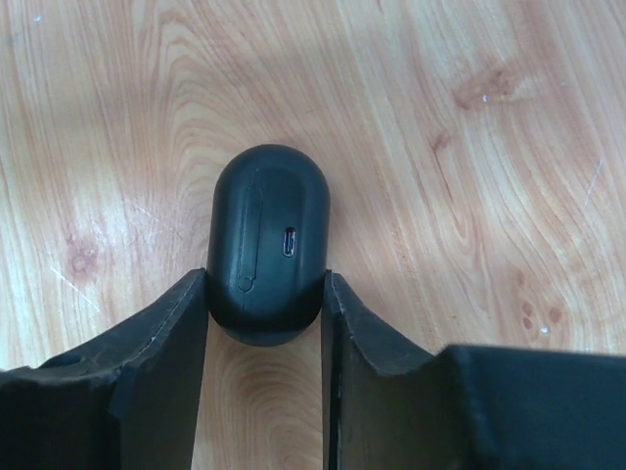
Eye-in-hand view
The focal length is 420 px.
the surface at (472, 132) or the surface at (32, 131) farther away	the surface at (472, 132)
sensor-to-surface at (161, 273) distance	14.8 centimetres
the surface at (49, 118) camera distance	14.8 centimetres
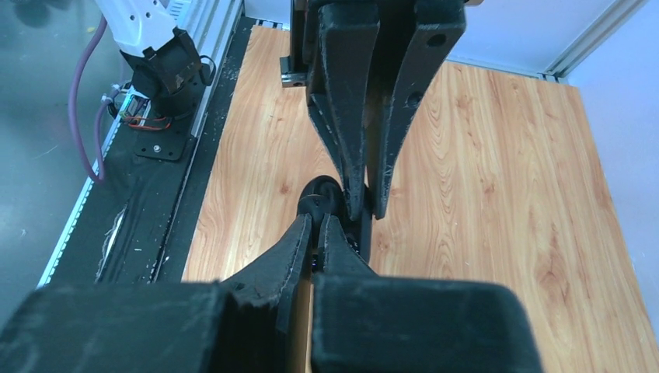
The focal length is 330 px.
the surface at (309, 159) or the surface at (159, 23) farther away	the surface at (309, 159)
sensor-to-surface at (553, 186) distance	59.8 centimetres
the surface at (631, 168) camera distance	58.1 centimetres
